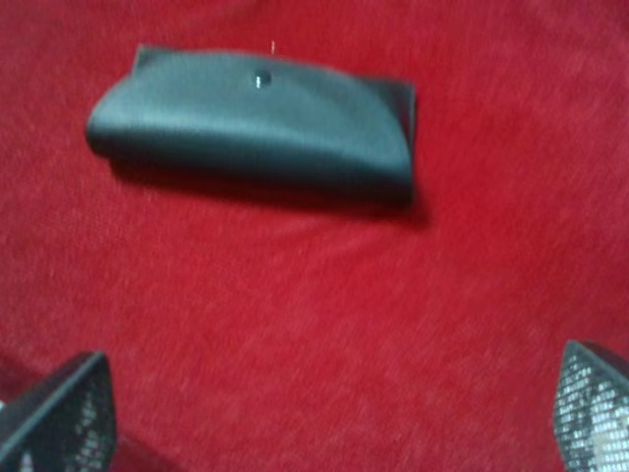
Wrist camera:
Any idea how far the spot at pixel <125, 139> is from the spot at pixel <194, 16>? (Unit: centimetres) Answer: 10.0
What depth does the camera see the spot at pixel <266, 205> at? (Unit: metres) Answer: 0.333
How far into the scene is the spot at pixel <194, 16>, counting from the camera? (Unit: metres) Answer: 0.358
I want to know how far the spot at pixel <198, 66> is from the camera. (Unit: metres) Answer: 0.314
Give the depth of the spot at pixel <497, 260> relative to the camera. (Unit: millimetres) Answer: 316
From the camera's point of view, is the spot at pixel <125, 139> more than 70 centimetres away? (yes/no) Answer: no
